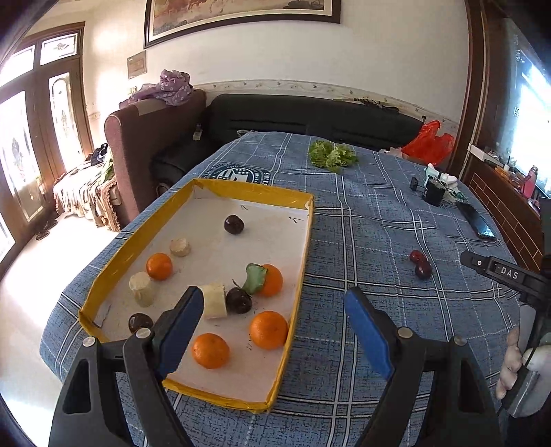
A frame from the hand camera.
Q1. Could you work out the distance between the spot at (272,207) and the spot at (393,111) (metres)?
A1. about 1.55 metres

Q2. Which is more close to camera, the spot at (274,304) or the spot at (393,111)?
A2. the spot at (274,304)

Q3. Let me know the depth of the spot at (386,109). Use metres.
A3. about 1.26 metres

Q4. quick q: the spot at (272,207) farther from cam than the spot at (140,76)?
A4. no

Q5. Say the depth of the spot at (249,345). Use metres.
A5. about 0.19 metres

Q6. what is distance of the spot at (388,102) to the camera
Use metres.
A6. about 1.28 metres

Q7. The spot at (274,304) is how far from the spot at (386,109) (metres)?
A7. about 1.70 metres

